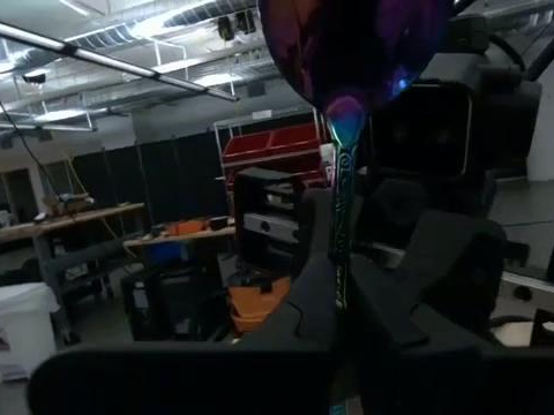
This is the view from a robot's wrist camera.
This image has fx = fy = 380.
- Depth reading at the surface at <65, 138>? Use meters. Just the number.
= 5.19
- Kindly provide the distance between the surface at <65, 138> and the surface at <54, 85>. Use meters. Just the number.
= 0.67
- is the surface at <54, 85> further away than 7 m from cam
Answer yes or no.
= No.
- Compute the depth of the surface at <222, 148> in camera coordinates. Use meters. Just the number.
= 4.36
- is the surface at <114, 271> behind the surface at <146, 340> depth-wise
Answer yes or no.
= Yes.
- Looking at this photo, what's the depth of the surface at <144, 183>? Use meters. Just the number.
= 4.63
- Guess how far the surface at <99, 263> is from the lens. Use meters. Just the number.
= 3.80
